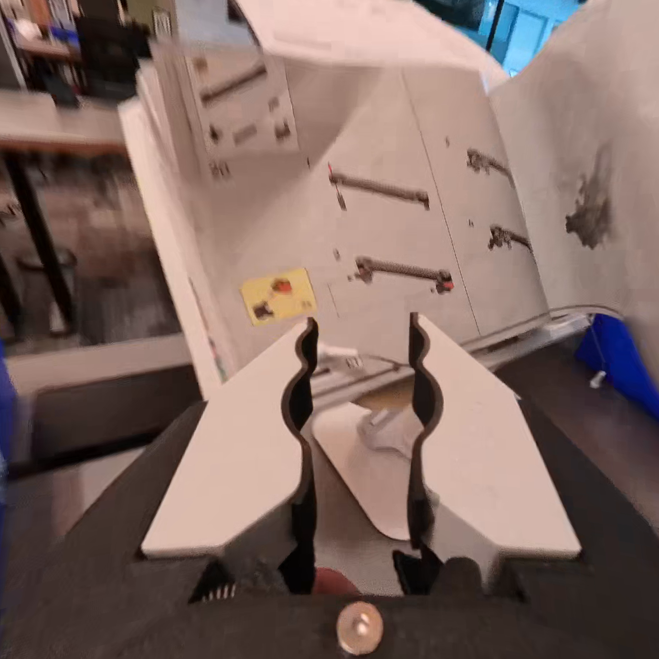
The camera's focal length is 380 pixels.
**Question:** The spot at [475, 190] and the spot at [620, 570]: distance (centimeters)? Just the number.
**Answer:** 26.6

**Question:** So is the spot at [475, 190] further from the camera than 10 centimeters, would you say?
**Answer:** yes

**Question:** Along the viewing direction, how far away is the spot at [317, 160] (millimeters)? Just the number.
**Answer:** 240

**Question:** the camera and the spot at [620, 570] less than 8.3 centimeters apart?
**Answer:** yes

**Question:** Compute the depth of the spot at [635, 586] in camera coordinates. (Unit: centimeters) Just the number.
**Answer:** 5.0

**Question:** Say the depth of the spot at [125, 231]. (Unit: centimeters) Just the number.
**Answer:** 260.5

